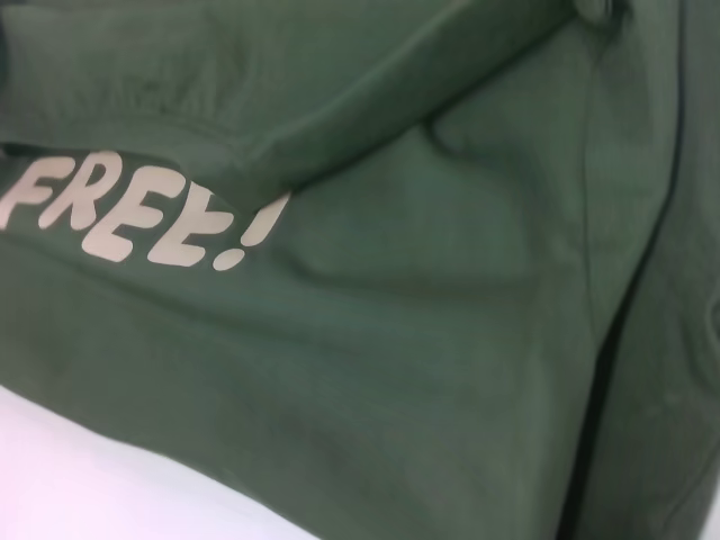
Point (371, 298) lies at roughly 0.251 m from the camera.
Ranking point (659, 106) and point (173, 277) by depth, the farther comes out as point (173, 277).
A straight line from point (368, 255) to point (173, 277) would be 0.092 m long.
